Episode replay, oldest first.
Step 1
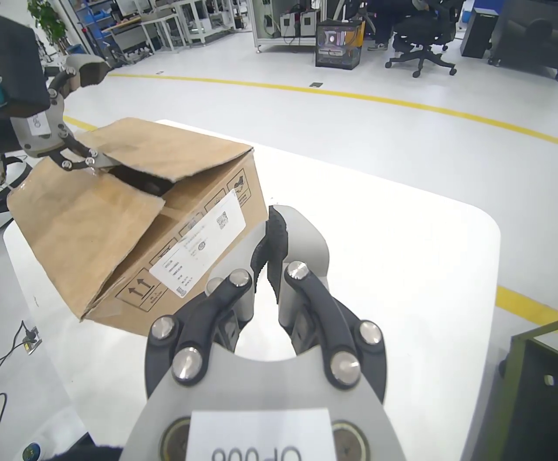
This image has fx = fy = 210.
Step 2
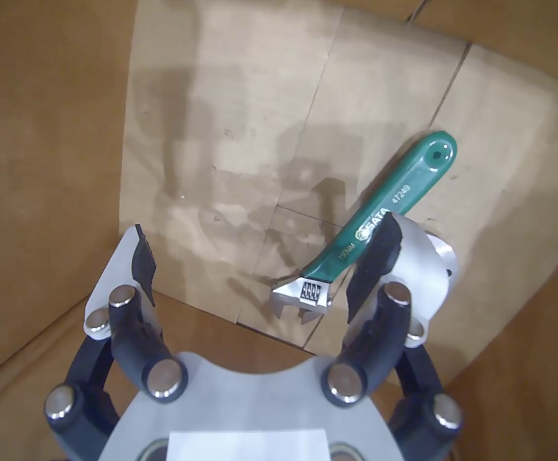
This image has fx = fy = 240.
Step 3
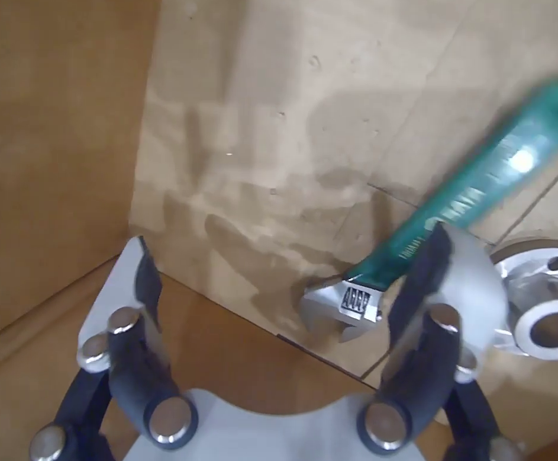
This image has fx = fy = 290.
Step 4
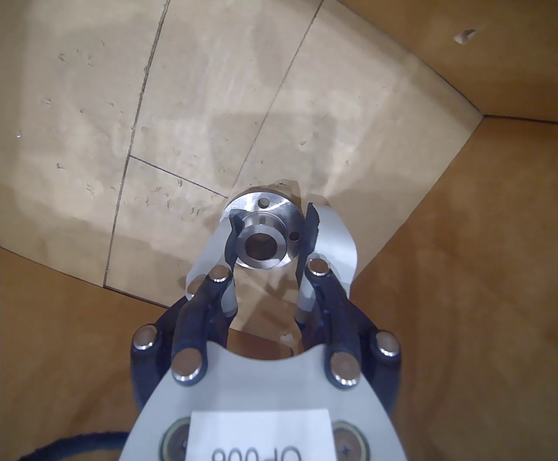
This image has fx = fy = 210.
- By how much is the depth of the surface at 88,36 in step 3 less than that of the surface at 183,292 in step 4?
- 6.8 centimeters.
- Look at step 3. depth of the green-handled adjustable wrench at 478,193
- About 10.3 centimeters.
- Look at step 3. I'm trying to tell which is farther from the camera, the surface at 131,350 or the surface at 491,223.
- The surface at 491,223.
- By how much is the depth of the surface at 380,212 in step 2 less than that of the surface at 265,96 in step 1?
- 197.3 centimeters.
